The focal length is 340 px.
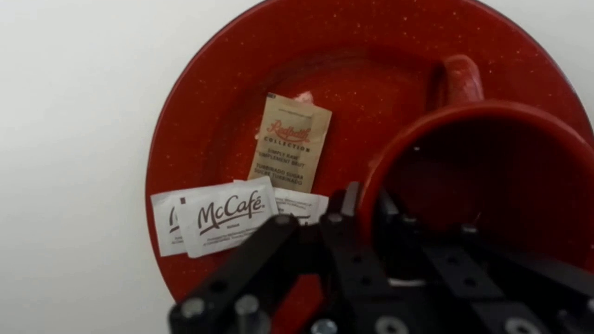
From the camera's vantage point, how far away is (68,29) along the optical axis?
237 mm

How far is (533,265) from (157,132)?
206 mm

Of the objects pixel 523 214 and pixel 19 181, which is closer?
pixel 523 214

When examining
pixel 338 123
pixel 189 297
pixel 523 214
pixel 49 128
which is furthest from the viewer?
pixel 49 128

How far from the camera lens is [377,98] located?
0.684ft

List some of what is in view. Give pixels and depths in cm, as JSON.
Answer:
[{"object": "brown packet", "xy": [291, 144], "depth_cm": 22.0}, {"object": "cup", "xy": [492, 111], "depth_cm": 12.2}]

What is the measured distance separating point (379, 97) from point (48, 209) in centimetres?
25.9

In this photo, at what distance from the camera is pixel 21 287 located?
0.906 feet

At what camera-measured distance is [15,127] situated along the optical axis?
0.256 meters

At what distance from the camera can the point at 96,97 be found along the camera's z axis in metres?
0.241

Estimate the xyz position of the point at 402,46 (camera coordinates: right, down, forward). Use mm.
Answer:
(59, -67, 189)

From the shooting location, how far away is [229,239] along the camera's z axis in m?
0.229

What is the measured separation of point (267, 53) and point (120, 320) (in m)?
0.231

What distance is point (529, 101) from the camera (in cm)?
17.9

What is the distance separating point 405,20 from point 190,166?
0.158 m

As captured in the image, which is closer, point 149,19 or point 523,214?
point 523,214

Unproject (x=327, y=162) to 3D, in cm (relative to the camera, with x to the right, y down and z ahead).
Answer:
(2.0, -0.3, 22.0)

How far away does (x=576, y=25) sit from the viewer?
0.188 metres
